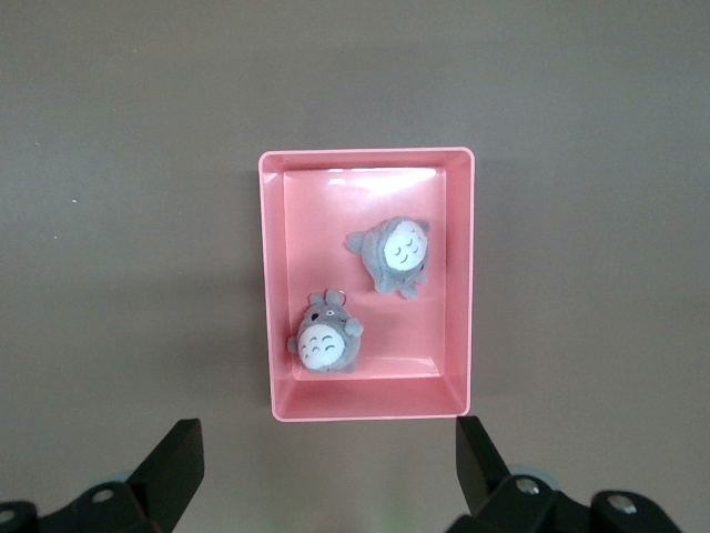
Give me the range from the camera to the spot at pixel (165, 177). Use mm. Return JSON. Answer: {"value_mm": 577}
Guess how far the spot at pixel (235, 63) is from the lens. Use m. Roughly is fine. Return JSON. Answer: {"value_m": 0.56}
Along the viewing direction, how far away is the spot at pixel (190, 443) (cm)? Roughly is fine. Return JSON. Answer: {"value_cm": 14}
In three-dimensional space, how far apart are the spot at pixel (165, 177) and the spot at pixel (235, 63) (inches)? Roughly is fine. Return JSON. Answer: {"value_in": 7}
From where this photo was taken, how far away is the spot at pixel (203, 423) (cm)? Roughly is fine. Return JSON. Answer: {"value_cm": 63}
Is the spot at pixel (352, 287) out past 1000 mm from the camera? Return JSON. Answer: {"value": false}
